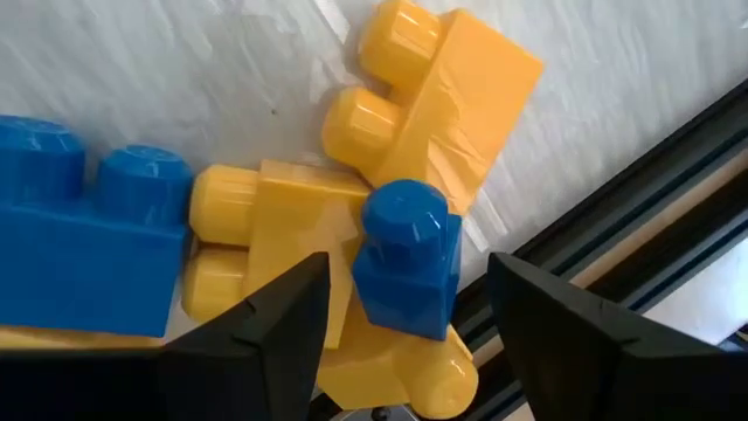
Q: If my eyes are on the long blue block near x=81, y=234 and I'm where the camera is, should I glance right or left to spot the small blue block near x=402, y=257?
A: right
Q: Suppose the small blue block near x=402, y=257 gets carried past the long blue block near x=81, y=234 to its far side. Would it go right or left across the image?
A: left
